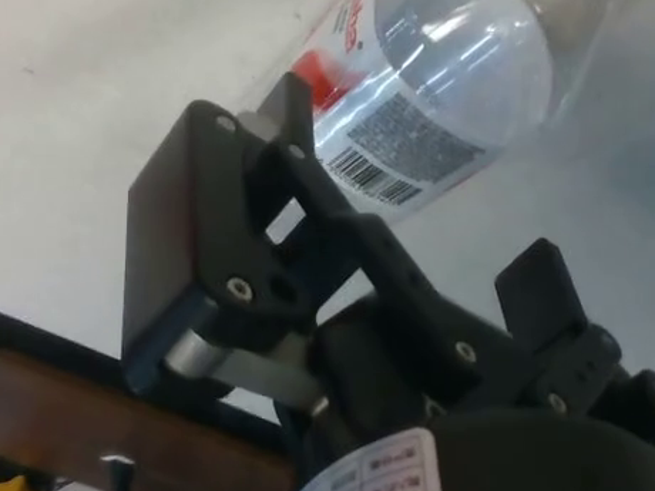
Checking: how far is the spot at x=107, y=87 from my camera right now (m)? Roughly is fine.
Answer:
0.36 meters
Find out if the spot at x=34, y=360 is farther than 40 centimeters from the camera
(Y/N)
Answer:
Y
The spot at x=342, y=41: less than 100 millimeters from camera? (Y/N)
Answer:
N
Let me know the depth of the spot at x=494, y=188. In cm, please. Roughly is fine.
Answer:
36 centimeters
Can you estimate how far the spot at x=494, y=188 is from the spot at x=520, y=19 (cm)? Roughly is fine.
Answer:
14 centimeters
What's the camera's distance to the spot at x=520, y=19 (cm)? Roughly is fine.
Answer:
22 centimeters
